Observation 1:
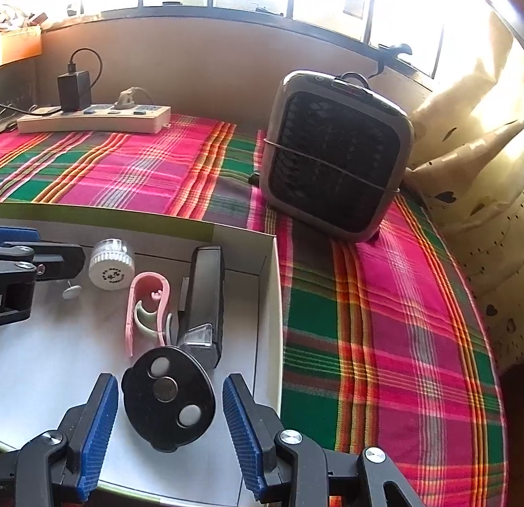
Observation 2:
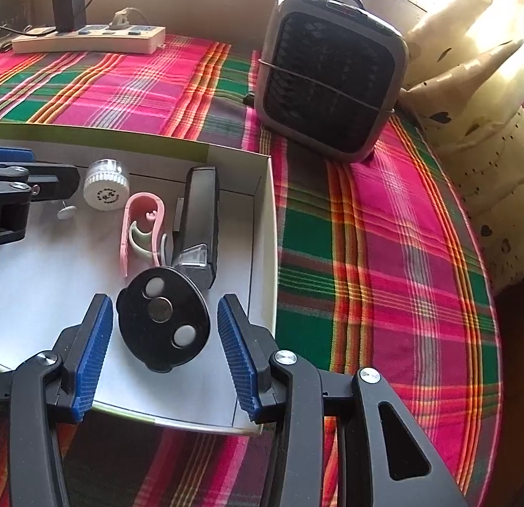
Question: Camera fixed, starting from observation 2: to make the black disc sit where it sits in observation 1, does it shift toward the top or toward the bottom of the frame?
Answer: toward the bottom

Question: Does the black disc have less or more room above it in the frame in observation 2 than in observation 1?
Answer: less

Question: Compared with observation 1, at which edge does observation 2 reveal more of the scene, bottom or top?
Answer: bottom

